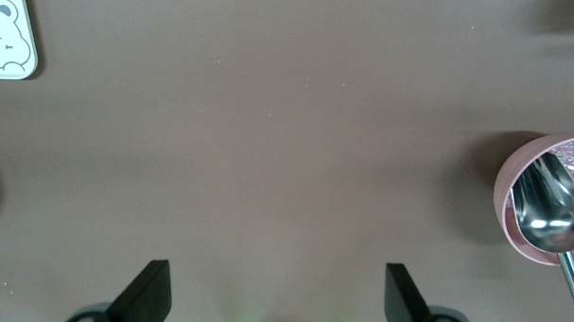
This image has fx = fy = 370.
Operator: If the end effector travels 70 cm straight along where it's pointed, does it stop short of the pink bowl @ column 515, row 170? (Y/N)
Robot: N
Operator: In which lateral direction, left or right, does the pink bowl sit relative to the gripper? Use a full sentence.
Robot: To line up with the pink bowl, the gripper must shift right.
